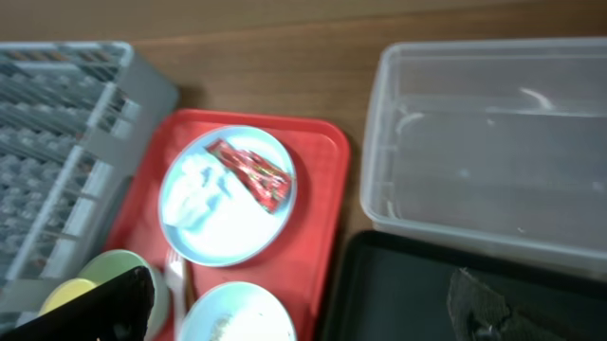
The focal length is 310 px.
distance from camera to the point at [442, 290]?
30.1 cm from the camera.
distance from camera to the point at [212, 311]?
32.9 cm from the camera.
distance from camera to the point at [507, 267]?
28.3 cm from the camera.
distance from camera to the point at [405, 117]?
37.7 cm from the camera.
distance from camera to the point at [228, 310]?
33.6 cm from the camera.
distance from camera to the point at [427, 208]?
33.4 cm from the camera.
